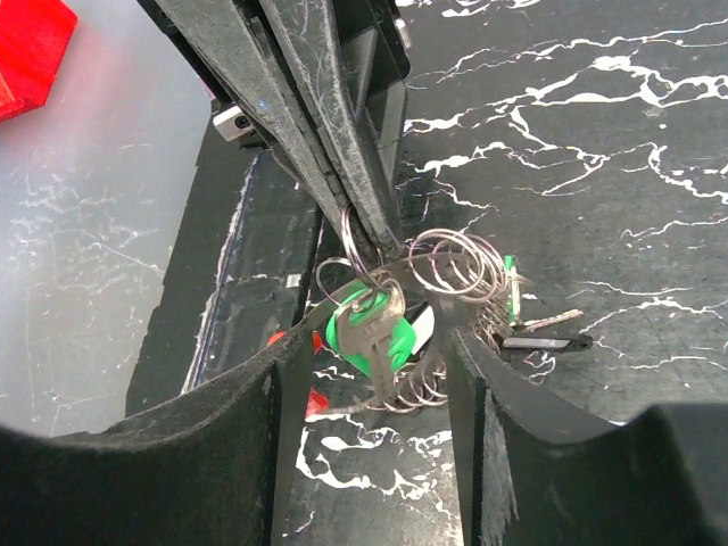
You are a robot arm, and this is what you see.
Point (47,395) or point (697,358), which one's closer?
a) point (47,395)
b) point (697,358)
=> b)
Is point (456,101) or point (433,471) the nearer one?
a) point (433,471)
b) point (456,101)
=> a)
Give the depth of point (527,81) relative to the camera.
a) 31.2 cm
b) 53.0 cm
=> a)
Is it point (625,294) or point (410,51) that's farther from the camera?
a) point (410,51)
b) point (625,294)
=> a)
